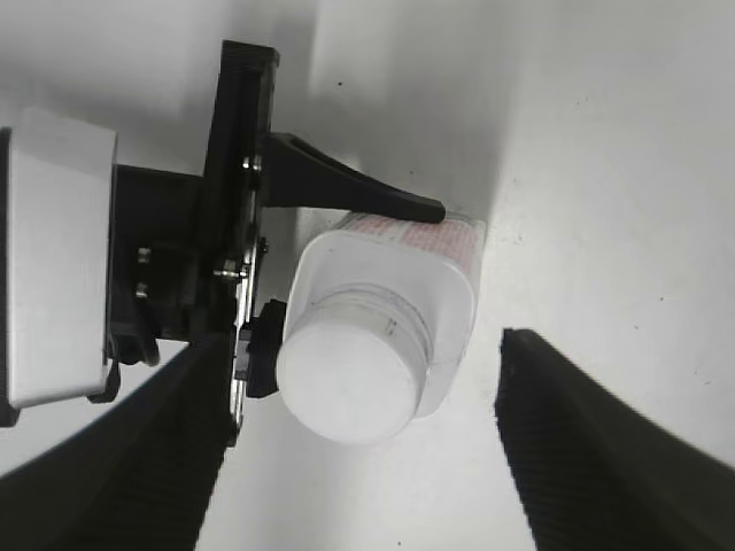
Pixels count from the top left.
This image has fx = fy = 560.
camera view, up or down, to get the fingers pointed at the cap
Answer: down
